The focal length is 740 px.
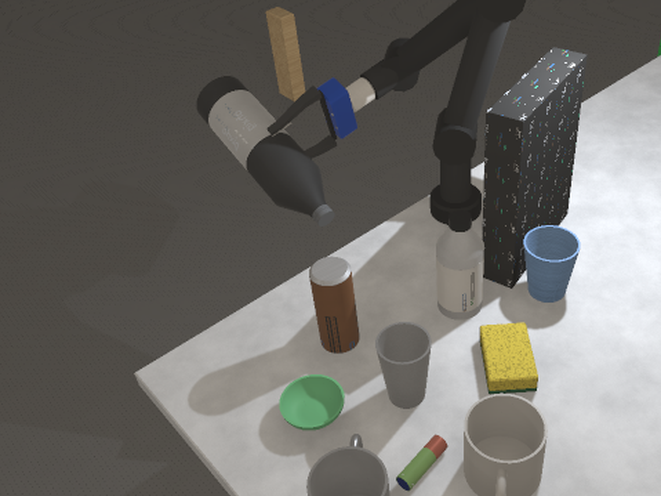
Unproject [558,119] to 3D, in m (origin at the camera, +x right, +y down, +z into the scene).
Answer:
(0.308, -0.174, 0.967)

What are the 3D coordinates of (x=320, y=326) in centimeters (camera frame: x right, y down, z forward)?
(-1.1, 10.3, 96.9)

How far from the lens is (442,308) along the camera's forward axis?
3.345 feet

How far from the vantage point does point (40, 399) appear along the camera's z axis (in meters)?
2.03

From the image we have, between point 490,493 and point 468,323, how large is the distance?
0.883 feet

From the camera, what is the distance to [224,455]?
35.28 inches

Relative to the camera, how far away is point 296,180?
111.2 centimetres

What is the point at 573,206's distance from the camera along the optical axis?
3.845 feet

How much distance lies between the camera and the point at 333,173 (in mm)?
2676

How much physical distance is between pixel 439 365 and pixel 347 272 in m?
0.18

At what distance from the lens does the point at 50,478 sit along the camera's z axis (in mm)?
1838

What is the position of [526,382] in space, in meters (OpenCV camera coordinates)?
(0.243, 0.166, 0.894)

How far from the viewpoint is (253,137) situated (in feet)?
3.79

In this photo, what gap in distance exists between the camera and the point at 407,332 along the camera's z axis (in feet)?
2.94
